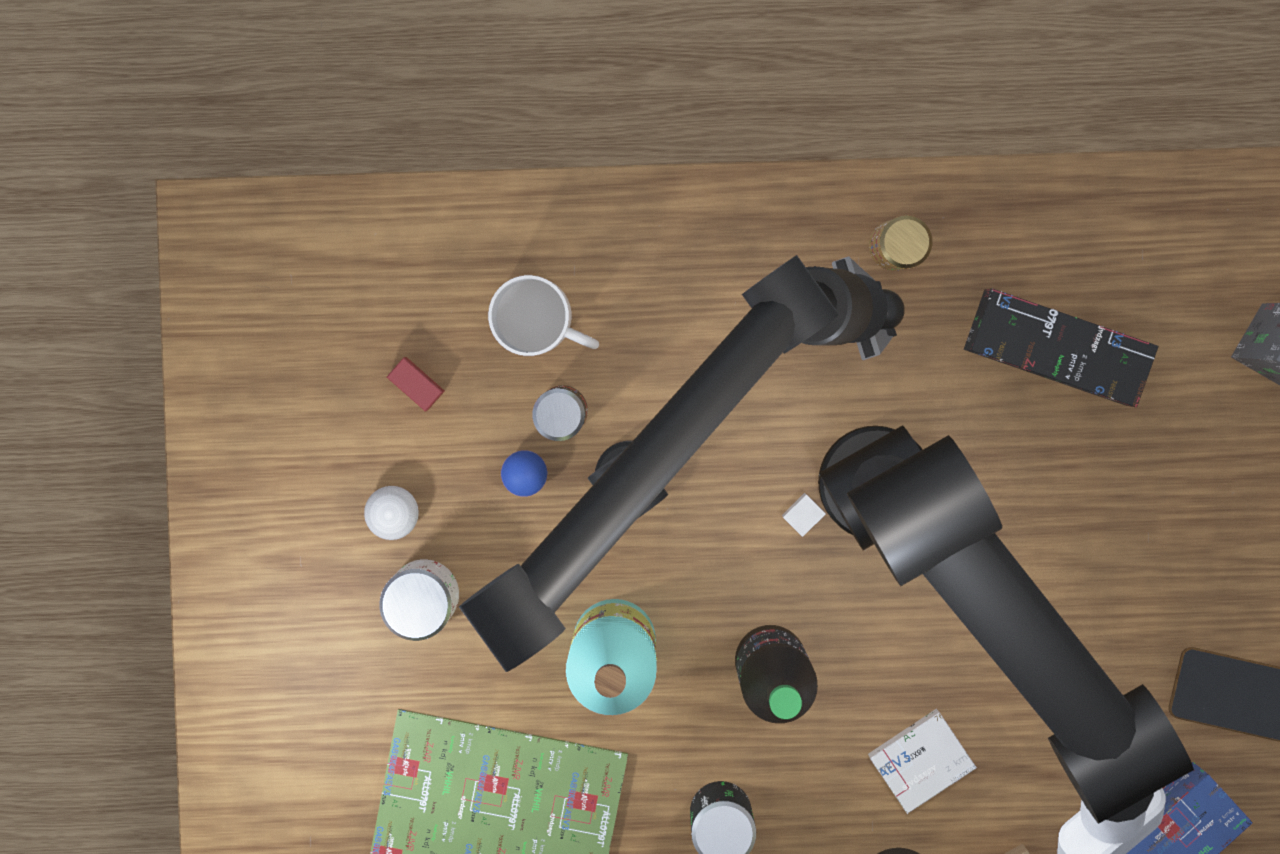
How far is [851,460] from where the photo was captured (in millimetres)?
2565

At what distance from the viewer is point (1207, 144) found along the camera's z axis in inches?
134.64

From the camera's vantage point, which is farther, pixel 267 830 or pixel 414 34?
pixel 414 34

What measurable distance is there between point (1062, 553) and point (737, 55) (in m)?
1.023

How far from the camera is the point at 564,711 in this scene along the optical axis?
2.692 metres

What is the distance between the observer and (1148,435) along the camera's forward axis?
2677 millimetres

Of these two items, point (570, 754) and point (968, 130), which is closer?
point (570, 754)

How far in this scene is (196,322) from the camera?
2675 mm

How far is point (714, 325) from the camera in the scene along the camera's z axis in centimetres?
267.3

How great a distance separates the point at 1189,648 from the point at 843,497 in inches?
17.12

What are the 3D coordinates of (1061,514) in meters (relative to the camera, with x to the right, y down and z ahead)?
(0.448, 0.093, 2.681)

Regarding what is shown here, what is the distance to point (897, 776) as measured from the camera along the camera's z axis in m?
2.665

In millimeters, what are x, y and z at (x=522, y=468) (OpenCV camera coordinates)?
(-123, 43, 2632)

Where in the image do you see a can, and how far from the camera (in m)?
[901, 243], 2.535 m

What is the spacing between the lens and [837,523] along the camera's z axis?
265.0cm

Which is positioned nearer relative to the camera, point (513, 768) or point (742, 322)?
point (742, 322)

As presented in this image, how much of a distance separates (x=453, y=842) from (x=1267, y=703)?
878mm

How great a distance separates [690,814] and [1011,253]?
26.89 inches
